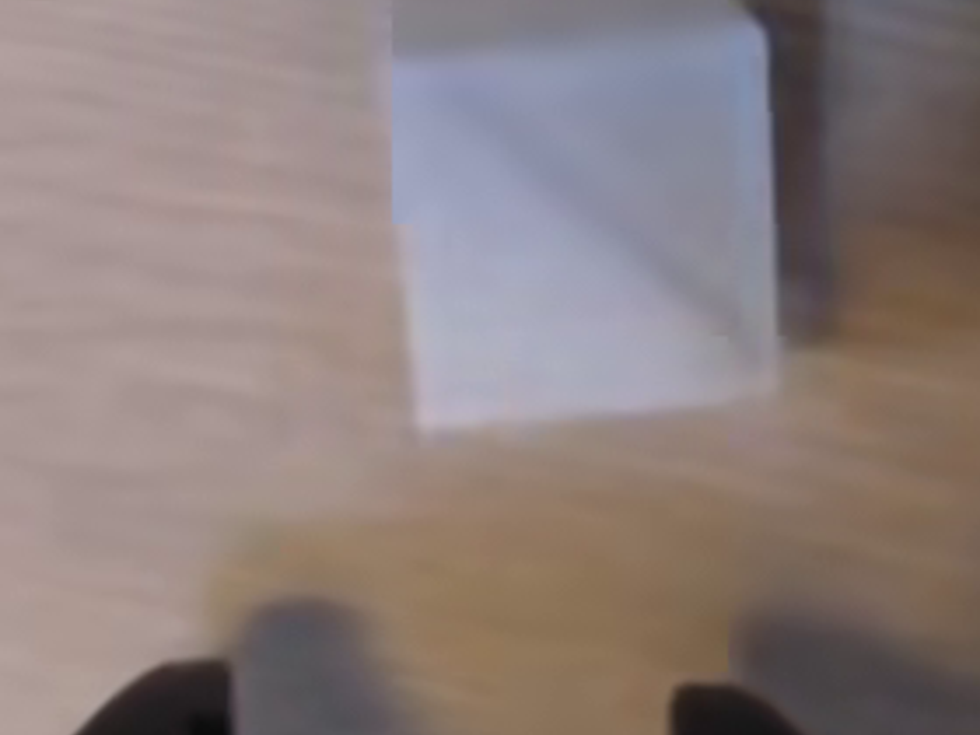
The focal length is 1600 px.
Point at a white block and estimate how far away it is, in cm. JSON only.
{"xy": [586, 211], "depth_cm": 10.7}
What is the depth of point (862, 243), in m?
0.126
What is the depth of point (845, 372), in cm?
13.0
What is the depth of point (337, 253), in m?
0.126
